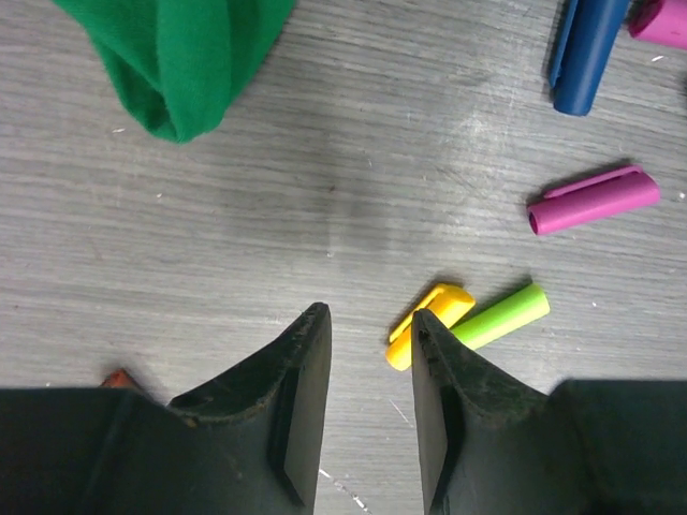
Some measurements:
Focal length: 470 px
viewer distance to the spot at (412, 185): 15.1 cm
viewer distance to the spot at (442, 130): 14.1 cm
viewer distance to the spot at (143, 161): 14.3 cm
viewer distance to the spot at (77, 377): 19.2 cm
